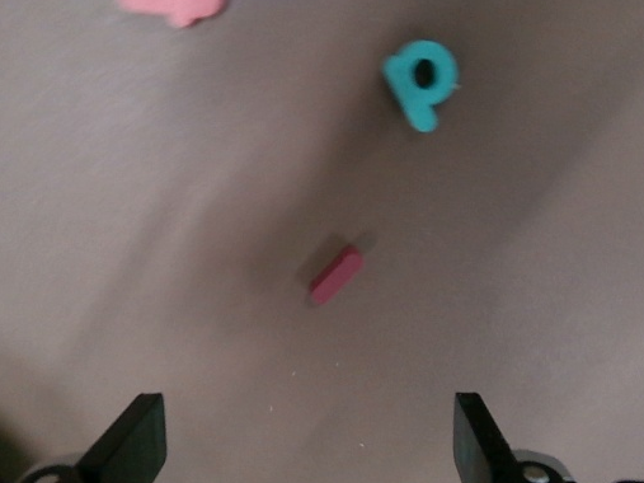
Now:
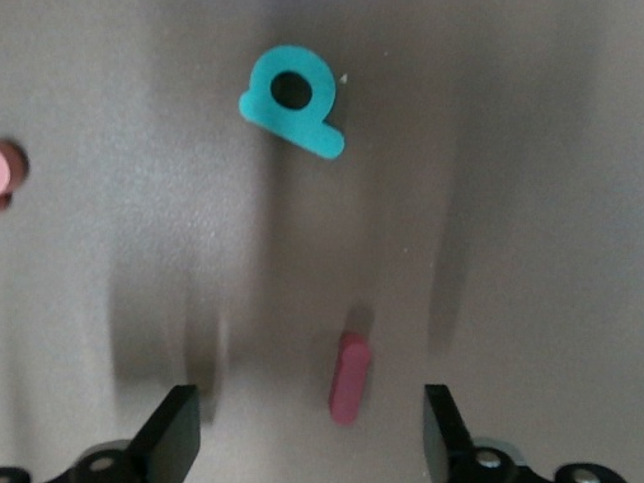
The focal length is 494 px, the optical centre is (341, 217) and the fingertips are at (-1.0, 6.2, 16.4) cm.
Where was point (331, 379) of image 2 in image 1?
[321, 270]
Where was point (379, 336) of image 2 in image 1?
[368, 258]
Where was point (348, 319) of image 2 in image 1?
[358, 237]
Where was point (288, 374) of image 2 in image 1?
[295, 250]
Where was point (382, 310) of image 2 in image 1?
[382, 244]
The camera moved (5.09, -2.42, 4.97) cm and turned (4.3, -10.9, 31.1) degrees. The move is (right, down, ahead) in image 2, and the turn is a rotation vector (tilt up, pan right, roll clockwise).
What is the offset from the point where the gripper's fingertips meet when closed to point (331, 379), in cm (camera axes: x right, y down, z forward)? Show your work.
Match in image 1: (321, 270)
Lens distortion: small
With the camera's turn undone = (321, 270) rotated by (-4.3, 10.9, -31.1) degrees = (453, 285)
Shift in x = 453 - 331 = 122 px
Pixels from centre = 453 - 341 = 112 px
Depth = (focal length * move right - pixels from centre * move ahead) / shift = (494 * 5.09 - 112 * 4.97) / 122 = (2514.46 - 556.64) / 122 = 1957.82 / 122 = 16.0 cm
Right of the camera = (x - centre x) * depth / focal length = (331 - 341) * 16.0 / 494 = -0.3 cm
Down from the camera = (y - centre y) * depth / focal length = (379 - 217) * 16.0 / 494 = 5.2 cm
From the fingertips = (right, down, depth) - fingertips = (-0.3, 5.2, 16.0) - (-1.0, 6.2, 16.4) = (0.7, -1.0, -0.4) cm
Between the fingers? yes
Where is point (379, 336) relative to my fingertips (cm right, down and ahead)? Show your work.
Match in image 1: (368, 258)
Lens distortion: small
With the camera's turn undone = (368, 258) rotated by (-4.3, 10.9, -31.1) degrees = (489, 249)
Shift in x = 489 - 379 = 110 px
Pixels from centre = 489 - 341 = 148 px
Depth = (focal length * move right - pixels from centre * move ahead) / shift = (494 * 5.09 - 148 * 4.97) / 110 = (2514.46 - 735.56) / 110 = 1778.9 / 110 = 16.2 cm
Right of the camera = (x - centre x) * depth / focal length = (379 - 341) * 16.2 / 494 = 1.2 cm
Down from the camera = (y - centre y) * depth / focal length = (336 - 217) * 16.2 / 494 = 3.9 cm
From the fingertips = (right, down, depth) - fingertips = (1.2, 3.9, 16.2) - (-1.0, 6.2, 16.4) = (2.2, -2.3, -0.2) cm
Between the fingers? no
